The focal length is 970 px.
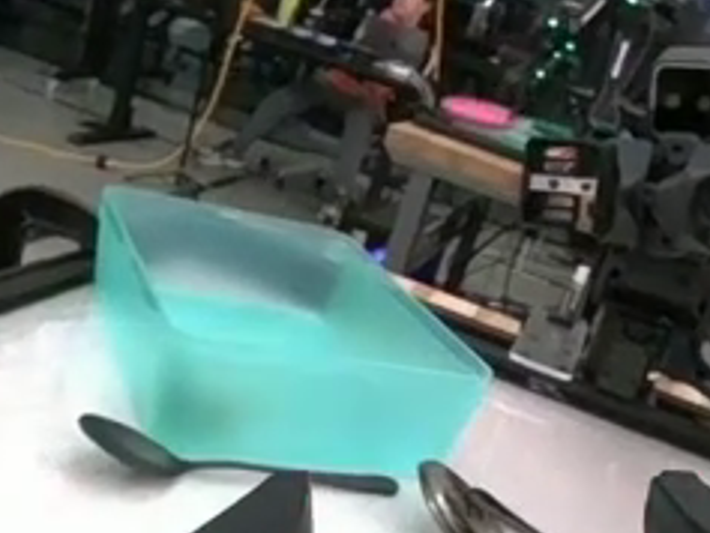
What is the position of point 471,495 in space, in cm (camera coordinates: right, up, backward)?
(6.0, -11.7, -48.4)

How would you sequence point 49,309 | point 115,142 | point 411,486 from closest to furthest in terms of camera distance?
point 411,486, point 49,309, point 115,142

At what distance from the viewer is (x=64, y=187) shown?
3.69 m

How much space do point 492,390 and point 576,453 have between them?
3.55 inches

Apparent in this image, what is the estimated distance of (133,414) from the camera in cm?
50.5

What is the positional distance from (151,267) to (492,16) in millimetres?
4231

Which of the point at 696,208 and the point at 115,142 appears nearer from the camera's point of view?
the point at 696,208

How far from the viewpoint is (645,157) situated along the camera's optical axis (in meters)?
0.56

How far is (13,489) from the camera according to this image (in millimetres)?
410

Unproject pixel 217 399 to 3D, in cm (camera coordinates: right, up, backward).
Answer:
(-6.7, -6.6, -47.3)

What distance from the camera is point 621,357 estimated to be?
0.72m

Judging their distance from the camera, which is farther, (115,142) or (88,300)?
(115,142)

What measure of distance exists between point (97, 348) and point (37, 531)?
7.54 inches

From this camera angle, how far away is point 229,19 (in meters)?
4.04

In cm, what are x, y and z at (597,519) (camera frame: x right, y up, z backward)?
(14.1, -14.7, -54.8)

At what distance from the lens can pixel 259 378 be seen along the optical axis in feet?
1.56

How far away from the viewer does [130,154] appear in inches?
169.89

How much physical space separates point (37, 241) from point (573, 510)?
0.42 meters

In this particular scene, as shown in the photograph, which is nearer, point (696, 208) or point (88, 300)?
point (696, 208)

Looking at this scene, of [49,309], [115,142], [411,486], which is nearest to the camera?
[411,486]

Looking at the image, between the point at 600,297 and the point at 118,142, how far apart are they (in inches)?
155.67

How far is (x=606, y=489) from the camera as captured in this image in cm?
59.4

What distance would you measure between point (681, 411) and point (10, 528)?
1.751ft
